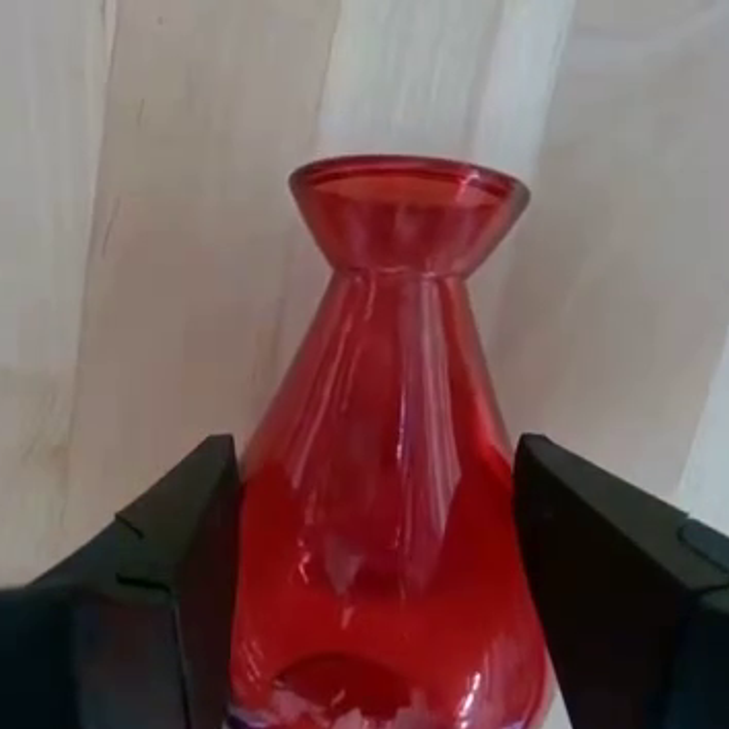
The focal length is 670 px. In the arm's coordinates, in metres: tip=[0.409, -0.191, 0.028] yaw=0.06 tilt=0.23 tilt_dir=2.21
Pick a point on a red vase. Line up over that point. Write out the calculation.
Red vase: at (388, 649)
Going straight down, the gripper lands at: (375, 480)
Gap right in the picture: about 0.004 m
Gap up in the picture: about -0.021 m
Picture right, in the arm's axes = (cos(yaw), sin(yaw)) = (cos(0.06), sin(0.06)) = (0.998, 0.060)
Picture up, in the arm's axes = (-sin(yaw), cos(yaw)) = (-0.060, 0.998)
Move = gap right * picture right + gap up * picture up = 0.004 * (0.998, 0.060) + (-0.021) * (-0.060, 0.998) = (0.005, -0.021) m
Target = tip + move = (0.409, -0.191) + (0.005, -0.021) = (0.414, -0.212) m
Length of the move = sqrt(0.005^2 + (-0.021)^2) = 0.022 m
Lined up to begin with (within 0.02 m)? 0.022 >= 0.02, so no
